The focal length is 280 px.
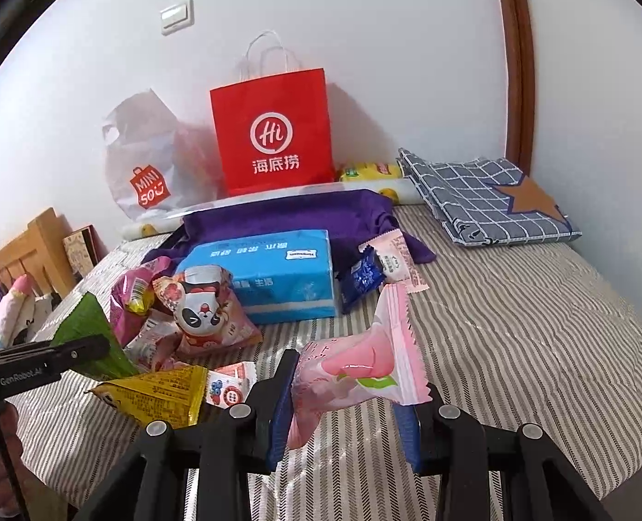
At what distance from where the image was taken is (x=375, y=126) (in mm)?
588

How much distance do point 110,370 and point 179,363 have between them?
6.9 cm

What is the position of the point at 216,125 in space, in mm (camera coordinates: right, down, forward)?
(-210, -272, 495)

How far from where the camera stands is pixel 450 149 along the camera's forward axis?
0.60 meters

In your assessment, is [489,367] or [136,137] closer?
[489,367]

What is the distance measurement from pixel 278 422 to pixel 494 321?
225 millimetres

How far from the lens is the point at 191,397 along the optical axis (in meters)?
0.16

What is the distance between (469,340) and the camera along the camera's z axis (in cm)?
20.6

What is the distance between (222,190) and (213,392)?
0.53 meters

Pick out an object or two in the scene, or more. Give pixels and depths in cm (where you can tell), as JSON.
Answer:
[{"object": "checked fabric bag", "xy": [482, 193], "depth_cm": 44.2}, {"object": "blue packet", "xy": [362, 276], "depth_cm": 26.6}, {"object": "wooden headboard", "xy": [31, 248]}, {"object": "red paper bag", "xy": [273, 134], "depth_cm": 50.4}, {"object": "pink-white packet", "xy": [396, 260], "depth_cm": 28.8}, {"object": "pink peach snack packet", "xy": [362, 364], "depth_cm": 9.3}]

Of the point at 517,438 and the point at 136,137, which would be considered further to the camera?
the point at 136,137

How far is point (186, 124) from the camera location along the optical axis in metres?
0.58

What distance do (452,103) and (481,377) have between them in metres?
0.62

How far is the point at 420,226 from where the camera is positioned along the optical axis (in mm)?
423

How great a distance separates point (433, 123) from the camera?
57.4 centimetres

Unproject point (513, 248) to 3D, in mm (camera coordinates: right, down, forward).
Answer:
(269, -23, 333)

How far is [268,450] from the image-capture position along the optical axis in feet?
0.21

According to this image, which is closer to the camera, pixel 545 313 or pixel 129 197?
pixel 545 313
